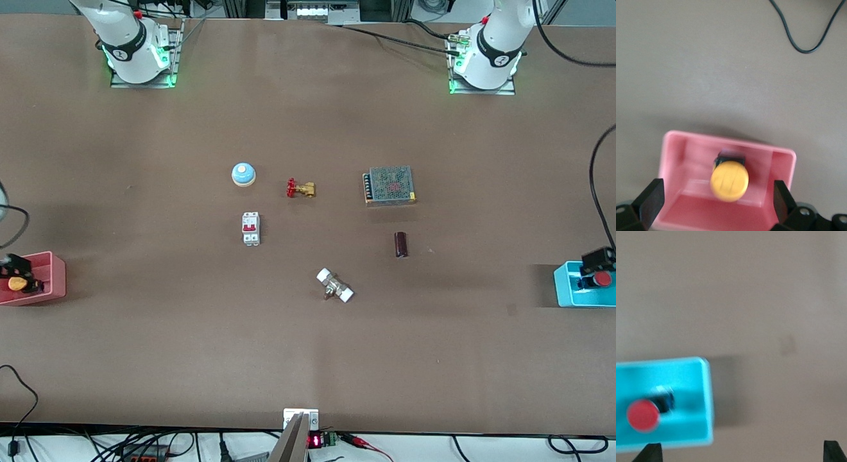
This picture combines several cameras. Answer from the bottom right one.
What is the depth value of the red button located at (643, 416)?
about 0.35 meters
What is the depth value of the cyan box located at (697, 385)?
about 0.42 meters
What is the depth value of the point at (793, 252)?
about 0.40 meters
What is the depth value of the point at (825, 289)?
about 0.40 meters
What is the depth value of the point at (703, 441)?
about 0.36 meters
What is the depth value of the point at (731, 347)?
about 0.41 meters
